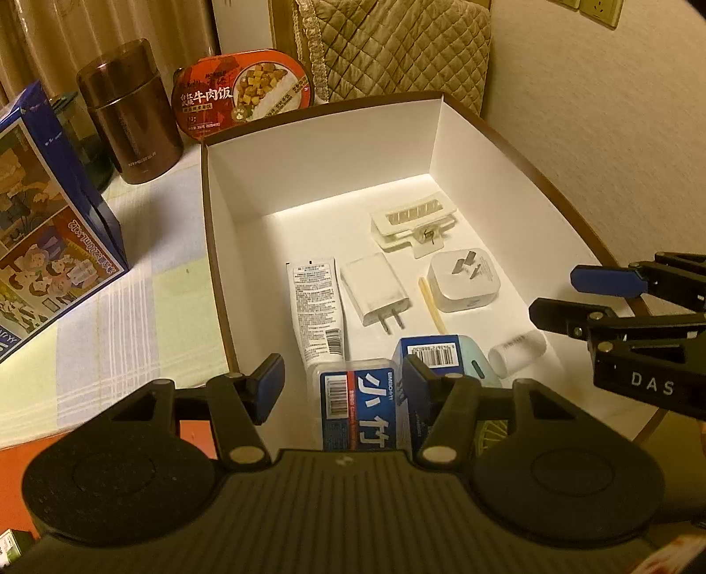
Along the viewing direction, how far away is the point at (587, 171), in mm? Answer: 523 mm
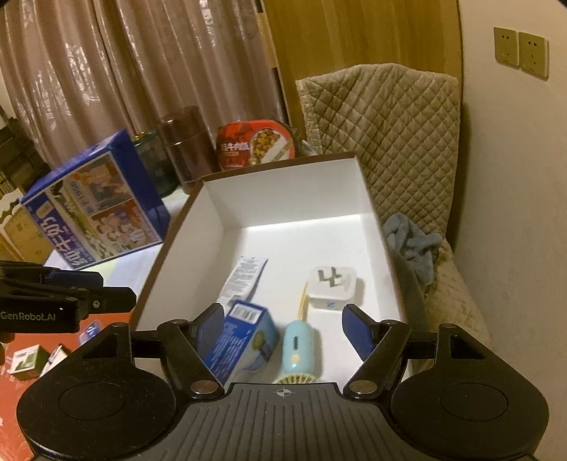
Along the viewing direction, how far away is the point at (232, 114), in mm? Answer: 1362 mm
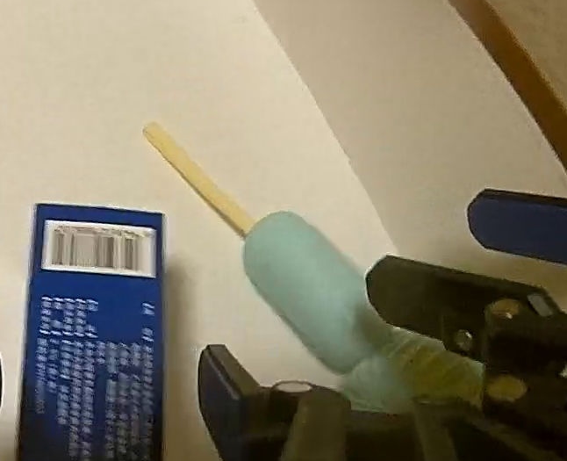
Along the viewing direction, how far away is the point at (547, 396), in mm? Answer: 104 mm
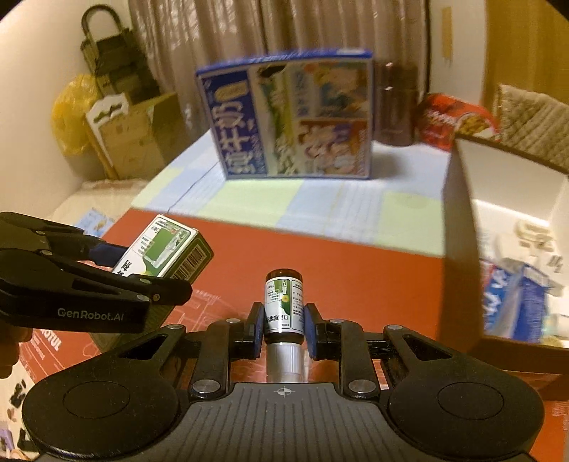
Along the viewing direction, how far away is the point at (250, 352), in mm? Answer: 91 mm
